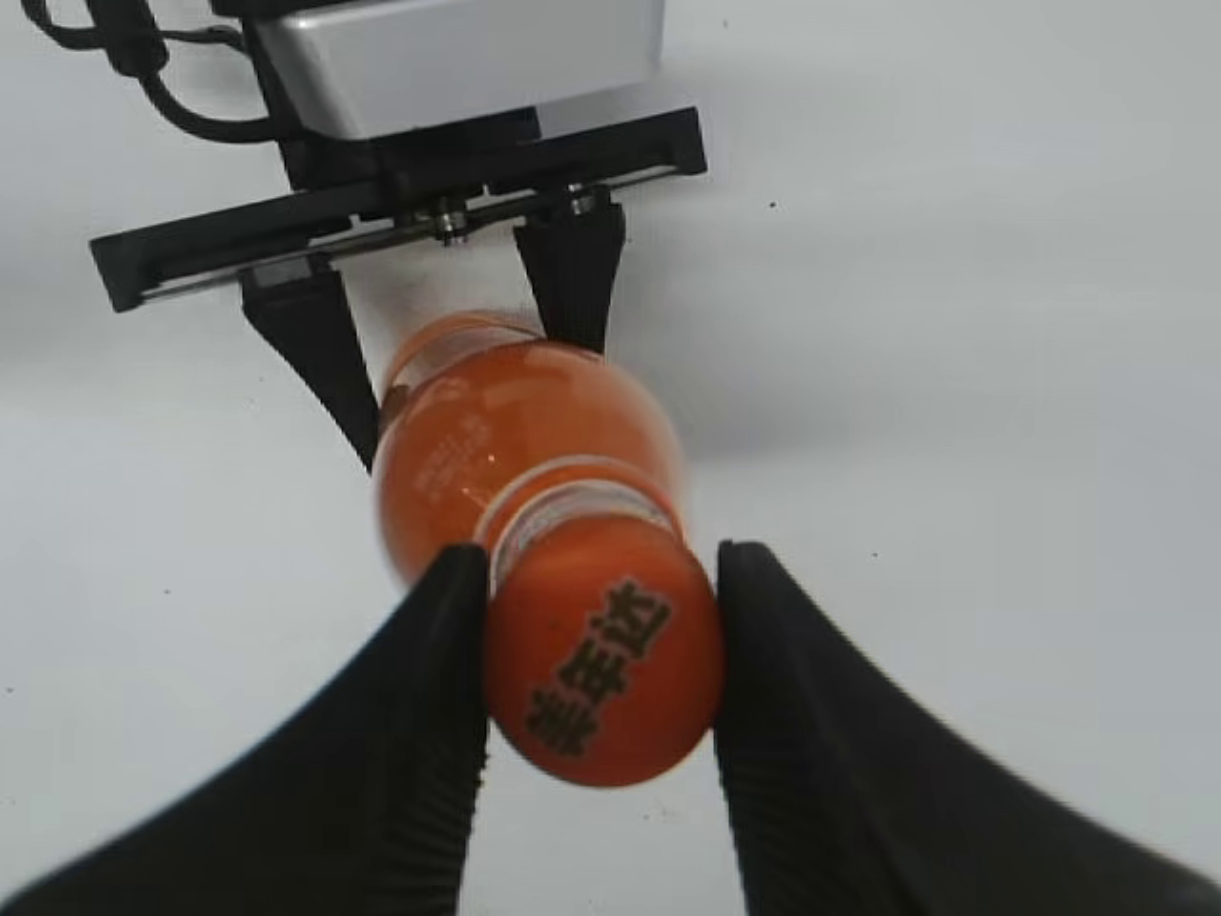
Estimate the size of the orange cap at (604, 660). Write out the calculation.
Real size: about 2.9 cm
Edge pixels: (604, 518), (604, 785)
Size in pixels = 785 - 518 = 267 px
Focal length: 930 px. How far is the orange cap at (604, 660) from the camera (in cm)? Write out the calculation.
Distance = focal length * real size / size in pixels = 930 * 2.9 / 267 = 10.1 cm
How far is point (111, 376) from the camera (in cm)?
32.4
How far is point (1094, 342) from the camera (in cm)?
39.8
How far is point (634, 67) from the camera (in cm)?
17.4
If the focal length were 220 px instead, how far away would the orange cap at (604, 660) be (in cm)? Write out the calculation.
Distance = focal length * real size / size in pixels = 220 * 2.9 / 267 = 2.4 cm
